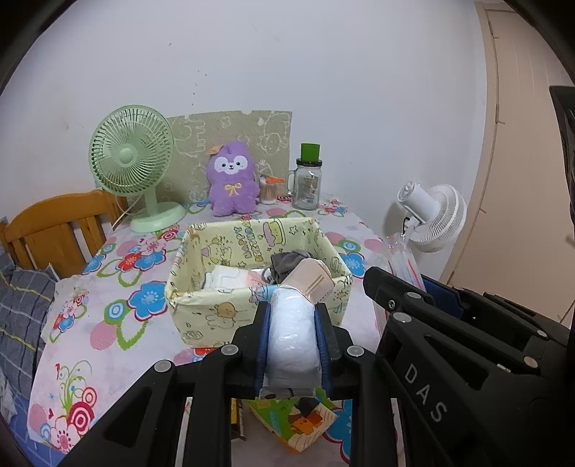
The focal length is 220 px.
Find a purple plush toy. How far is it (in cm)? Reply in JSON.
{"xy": [230, 172], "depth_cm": 54.2}
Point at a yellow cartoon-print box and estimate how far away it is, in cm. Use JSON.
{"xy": [206, 317], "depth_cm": 20.4}
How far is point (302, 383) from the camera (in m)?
0.084
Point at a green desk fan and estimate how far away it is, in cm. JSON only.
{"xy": [132, 141], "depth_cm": 33.2}
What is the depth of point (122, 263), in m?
0.371
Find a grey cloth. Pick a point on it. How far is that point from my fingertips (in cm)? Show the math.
Where the fingertips would meet: pixel (289, 308), depth ≈ 13.1 cm
Grey cloth: pixel (284, 263), depth ≈ 27.9 cm
Ahead = object depth − fingertip depth = 27.9 − 13.1 = 14.8 cm
Right of the fingertips ≈ -0.6 cm
Down from the fingertips ≈ -1.9 cm
Total distance = √(ahead² + right² + down²) = √(14.8² + (-0.6)² + (-1.9)²) = 14.9 cm
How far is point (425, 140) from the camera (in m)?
0.724
